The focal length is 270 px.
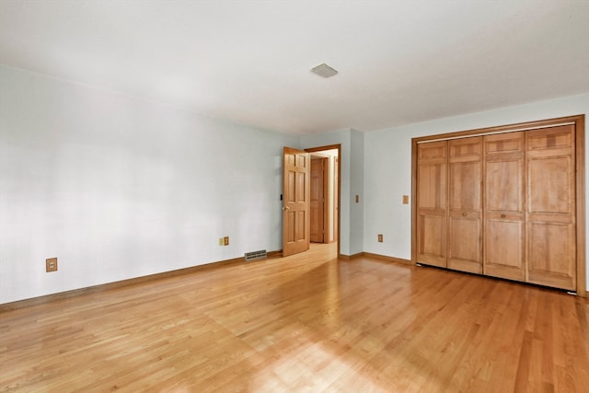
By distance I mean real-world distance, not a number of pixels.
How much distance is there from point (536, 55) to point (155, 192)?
4251 mm

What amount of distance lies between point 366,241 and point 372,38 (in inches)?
145

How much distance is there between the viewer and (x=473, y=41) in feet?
6.80

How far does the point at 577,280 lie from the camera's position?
3137mm

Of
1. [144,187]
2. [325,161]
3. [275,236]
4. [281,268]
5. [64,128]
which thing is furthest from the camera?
[325,161]

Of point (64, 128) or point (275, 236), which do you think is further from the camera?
point (275, 236)

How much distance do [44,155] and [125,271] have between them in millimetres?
1551

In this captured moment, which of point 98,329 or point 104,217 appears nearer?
point 98,329

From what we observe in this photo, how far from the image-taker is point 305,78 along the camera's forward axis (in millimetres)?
2754

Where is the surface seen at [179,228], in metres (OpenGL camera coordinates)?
(-1.62, -0.46, -3.82)

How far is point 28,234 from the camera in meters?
2.72

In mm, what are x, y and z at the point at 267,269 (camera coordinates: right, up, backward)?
(-417, -1117, -4145)

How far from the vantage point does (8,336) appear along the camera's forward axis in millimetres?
2170

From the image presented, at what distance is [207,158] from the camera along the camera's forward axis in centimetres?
411

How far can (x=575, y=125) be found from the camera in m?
3.18

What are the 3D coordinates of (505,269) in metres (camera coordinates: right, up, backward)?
(2.85, -0.98, -3.64)

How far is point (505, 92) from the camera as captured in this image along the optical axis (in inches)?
121

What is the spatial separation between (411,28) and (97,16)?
2160 mm

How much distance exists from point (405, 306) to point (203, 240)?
2871 mm

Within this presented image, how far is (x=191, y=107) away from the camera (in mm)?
3717

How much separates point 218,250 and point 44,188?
222cm

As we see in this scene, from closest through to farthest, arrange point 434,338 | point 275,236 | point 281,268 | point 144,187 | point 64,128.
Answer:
1. point 434,338
2. point 64,128
3. point 144,187
4. point 281,268
5. point 275,236

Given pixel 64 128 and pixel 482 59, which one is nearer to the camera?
pixel 482 59
